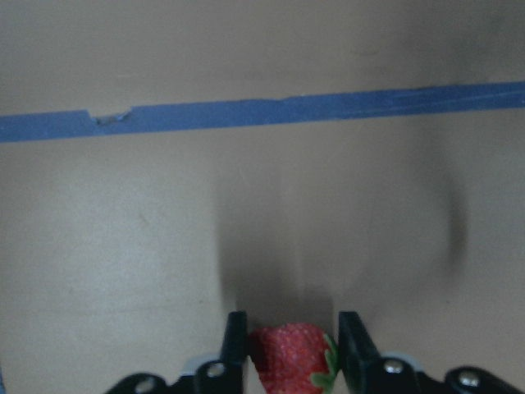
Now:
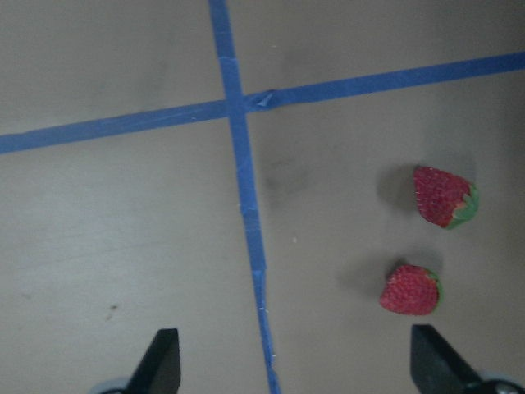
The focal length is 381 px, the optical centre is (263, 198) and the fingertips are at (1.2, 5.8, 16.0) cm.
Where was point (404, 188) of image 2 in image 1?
out of view
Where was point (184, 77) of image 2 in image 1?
[522, 42]
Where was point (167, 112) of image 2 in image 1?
[488, 89]
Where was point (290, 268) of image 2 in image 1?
out of view
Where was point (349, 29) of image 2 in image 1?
out of view
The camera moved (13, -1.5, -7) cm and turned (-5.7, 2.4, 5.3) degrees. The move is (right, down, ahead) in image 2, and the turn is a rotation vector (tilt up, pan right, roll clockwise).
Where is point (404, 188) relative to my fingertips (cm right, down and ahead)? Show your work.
Match in image 1: out of view, so can't triangulate
Depth by eye ≈ 23.6 cm
Right of the camera = (x − centre x) × depth / focal length = (404 − 263) × 23.6 / 381 = 8.7 cm
Down from the camera = (y − centre y) × depth / focal length = (188 − 198) × 23.6 / 381 = -0.6 cm
Offset = (right, down, depth) − fingertips = (8.7, -0.6, 23.6) − (1.2, 5.8, 16.0) = (7.5, -6.4, 7.6) cm
Between the fingers? no
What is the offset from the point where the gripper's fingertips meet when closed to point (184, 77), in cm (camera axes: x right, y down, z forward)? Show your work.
Match in image 1: (522, 42)
Lens distortion: small
With the camera's turn undone = (522, 42) rotated by (5.7, -2.4, -5.3) degrees = (494, -23)
Disparity in x = 494 − 184 = 310 px
Pixels from centre = 494 − 263 = 231 px
Depth = (focal length × move right − pixels from centre × move ahead) / disparity = (381 × 13 − 231 × (-7)) / 310 = (4953 − (-1617)) / 310 = 6570 / 310 = 21.2 cm
Right of the camera = (x − centre x) × depth / focal length = (184 − 263) × 21.2 / 381 = -4.4 cm
Down from the camera = (y − centre y) × depth / focal length = (77 − 198) × 21.2 / 381 = -6.7 cm
Offset = (right, down, depth) − fingertips = (-4.4, -6.7, 21.2) − (1.2, 5.8, 16.0) = (-5.6, -12.5, 5.2) cm
Between the fingers? no
